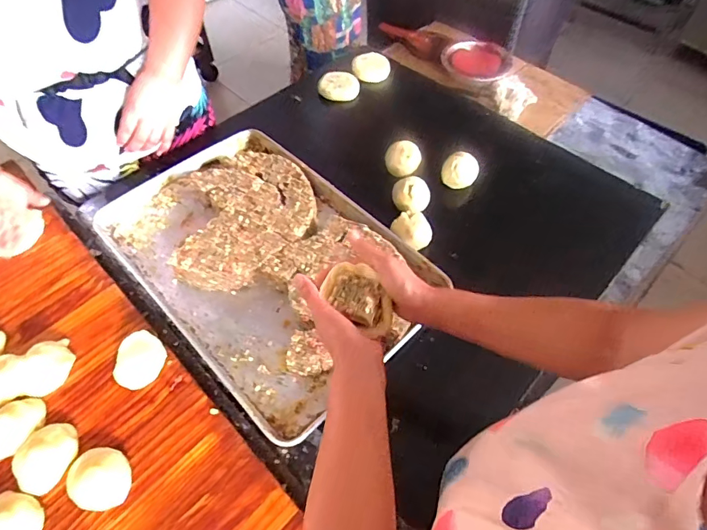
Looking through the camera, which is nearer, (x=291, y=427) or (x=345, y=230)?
(x=291, y=427)

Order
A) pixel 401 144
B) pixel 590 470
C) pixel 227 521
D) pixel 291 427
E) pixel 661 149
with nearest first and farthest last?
pixel 590 470
pixel 227 521
pixel 291 427
pixel 401 144
pixel 661 149

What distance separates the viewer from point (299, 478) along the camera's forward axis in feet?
2.08

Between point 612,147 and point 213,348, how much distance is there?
1.07 meters

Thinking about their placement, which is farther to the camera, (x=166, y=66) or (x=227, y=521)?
(x=166, y=66)

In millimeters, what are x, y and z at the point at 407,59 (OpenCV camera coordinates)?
(155, -592, 1246)

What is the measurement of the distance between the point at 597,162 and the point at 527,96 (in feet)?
0.88

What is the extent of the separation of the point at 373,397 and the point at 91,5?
708 millimetres

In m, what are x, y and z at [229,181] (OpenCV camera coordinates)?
(-0.255, -0.171, 0.888)

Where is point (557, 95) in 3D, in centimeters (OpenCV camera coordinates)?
(56.5, -46.9, 119.5)

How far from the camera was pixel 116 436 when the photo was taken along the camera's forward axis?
64.0 cm

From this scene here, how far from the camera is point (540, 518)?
0.25 metres

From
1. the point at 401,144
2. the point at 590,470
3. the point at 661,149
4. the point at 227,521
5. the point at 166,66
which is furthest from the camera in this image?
the point at 661,149

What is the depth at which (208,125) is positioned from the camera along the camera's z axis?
107.5cm

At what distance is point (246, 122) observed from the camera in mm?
1170

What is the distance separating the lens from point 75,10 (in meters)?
0.65

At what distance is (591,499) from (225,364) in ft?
1.93

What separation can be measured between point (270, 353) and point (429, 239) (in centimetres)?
37.5

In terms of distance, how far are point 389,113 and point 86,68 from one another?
2.308 ft

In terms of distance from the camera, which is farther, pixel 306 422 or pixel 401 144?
pixel 401 144

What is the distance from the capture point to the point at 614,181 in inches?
39.55

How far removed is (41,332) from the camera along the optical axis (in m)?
0.72

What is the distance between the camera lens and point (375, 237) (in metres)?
0.81
